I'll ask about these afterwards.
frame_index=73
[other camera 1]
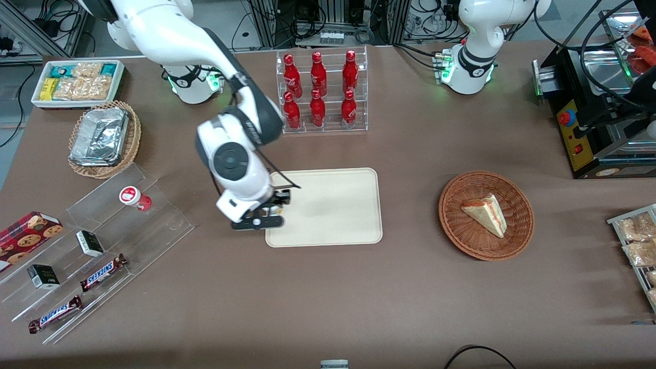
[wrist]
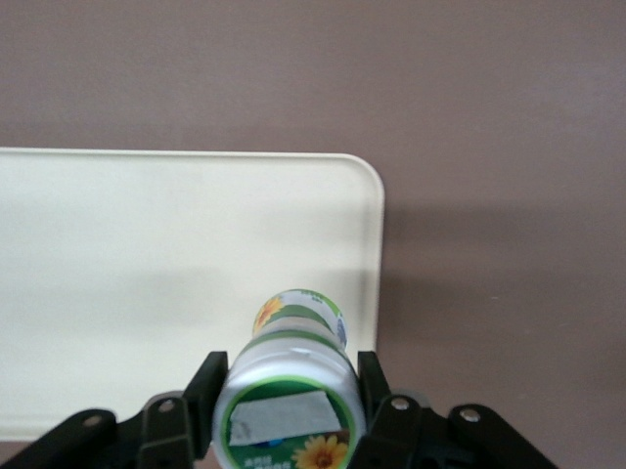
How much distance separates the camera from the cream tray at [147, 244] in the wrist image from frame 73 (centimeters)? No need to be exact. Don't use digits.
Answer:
Thirty-two centimetres
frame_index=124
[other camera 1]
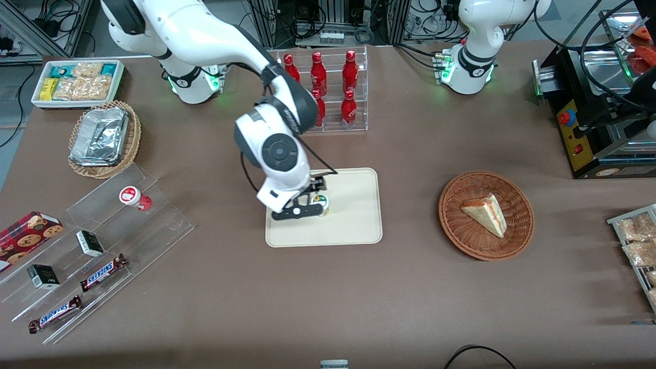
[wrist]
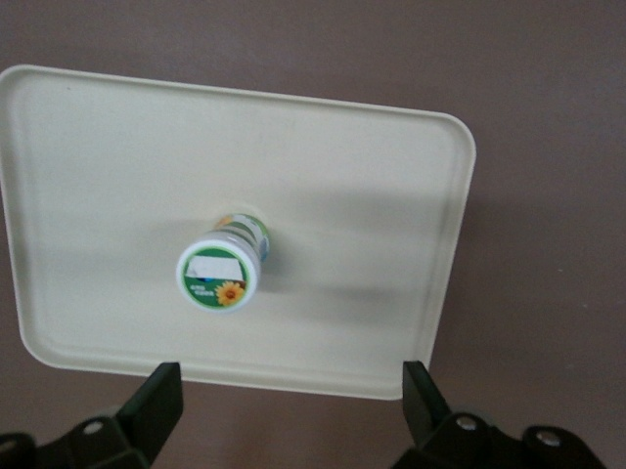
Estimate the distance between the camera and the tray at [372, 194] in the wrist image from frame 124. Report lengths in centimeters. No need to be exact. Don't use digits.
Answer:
Thirty-two centimetres
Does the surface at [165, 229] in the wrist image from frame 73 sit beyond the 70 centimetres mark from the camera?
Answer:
No
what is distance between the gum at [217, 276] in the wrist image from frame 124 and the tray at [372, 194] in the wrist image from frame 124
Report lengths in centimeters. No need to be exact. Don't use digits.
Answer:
Fifteen centimetres
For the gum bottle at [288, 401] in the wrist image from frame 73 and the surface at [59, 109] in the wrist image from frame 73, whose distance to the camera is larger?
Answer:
The surface at [59, 109] in the wrist image from frame 73
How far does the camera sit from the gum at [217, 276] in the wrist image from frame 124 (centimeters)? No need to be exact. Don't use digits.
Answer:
Twenty-five centimetres
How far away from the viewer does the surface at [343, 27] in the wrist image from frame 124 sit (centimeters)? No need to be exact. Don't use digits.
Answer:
Twenty-nine centimetres
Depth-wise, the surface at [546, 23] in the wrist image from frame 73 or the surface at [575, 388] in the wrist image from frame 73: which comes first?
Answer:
The surface at [546, 23] in the wrist image from frame 73
